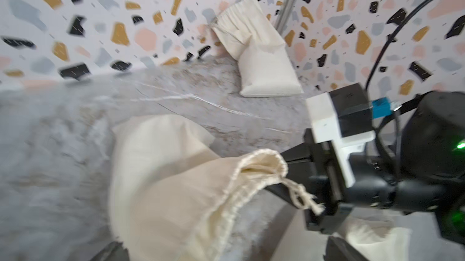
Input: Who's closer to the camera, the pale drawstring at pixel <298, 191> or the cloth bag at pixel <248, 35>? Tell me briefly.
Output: I'd say the pale drawstring.
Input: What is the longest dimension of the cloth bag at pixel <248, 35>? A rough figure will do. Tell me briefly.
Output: Maybe 28 centimetres.
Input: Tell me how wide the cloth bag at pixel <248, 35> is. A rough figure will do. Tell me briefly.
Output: roughly 14 centimetres
